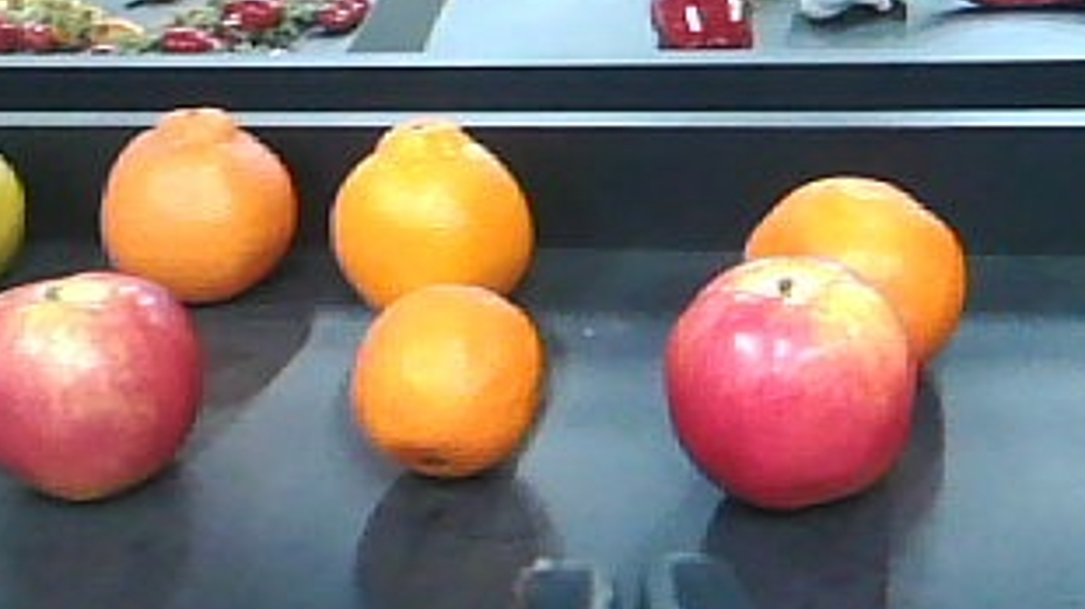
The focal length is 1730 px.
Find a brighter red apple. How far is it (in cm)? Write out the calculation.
Position in the image: (75, 372)
Endpoints: (53, 281), (106, 495)
Apparent size = sqrt((106 - 53)^2 + (495 - 281)^2) = 220 px
Actual size: about 8.9 cm
Distance = focal length * actual size / apparent size = 1730 * 8.9 / 220 = 70.0 cm
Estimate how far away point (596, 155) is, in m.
0.90
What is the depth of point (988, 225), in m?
0.88
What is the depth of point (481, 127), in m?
0.91
